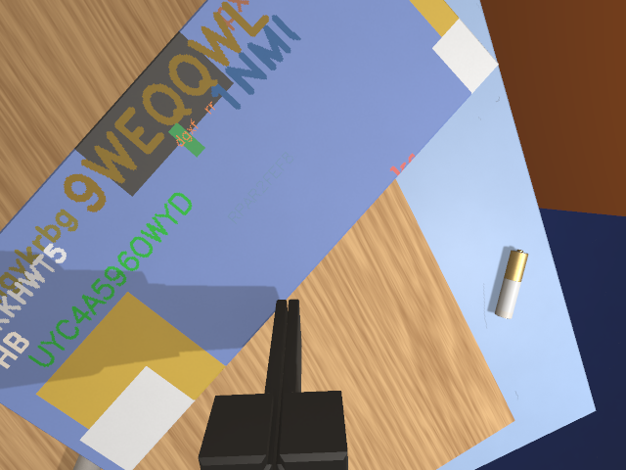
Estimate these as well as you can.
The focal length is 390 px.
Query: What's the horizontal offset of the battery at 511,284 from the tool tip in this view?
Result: Right 14 cm
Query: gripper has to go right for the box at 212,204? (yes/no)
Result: No
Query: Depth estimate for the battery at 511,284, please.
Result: Approximately 25 cm
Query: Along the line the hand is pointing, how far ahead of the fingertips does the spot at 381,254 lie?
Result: Approximately 10 cm
